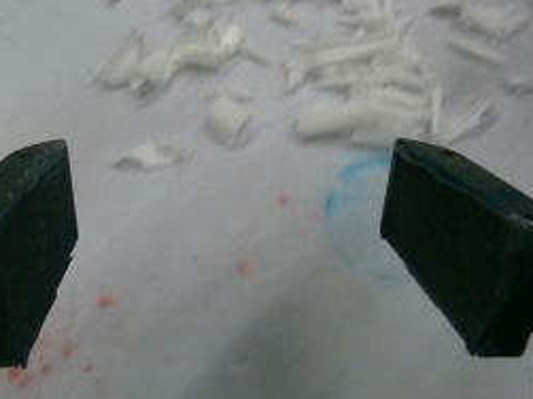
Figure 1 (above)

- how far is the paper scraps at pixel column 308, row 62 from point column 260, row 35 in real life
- That's roughly 1.3 inches.
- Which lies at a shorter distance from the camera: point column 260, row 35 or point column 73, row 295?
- Point column 73, row 295.
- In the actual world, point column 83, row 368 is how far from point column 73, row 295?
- Estimated: 1.0 inches.
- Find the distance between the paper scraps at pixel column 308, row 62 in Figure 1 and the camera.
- 7.9 inches from the camera.
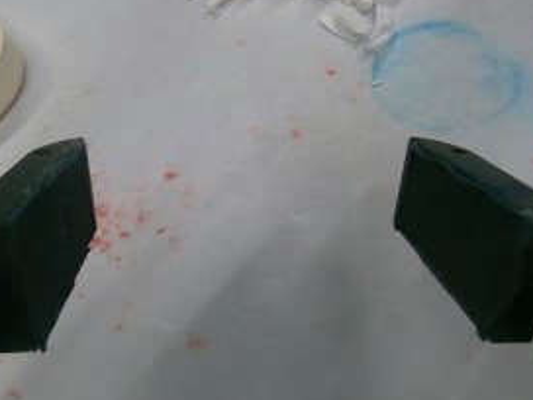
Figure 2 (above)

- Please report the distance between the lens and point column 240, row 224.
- Depth: 5.3 inches.
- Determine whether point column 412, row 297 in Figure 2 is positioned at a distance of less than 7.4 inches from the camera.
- Yep.
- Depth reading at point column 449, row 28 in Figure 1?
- Around 8.2 inches.
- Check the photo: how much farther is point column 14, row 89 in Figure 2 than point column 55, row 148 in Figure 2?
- That's about 3.3 inches.
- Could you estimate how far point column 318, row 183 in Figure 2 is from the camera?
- I'd say 5.4 inches.
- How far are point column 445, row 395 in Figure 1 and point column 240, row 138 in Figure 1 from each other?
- About 4.3 inches apart.
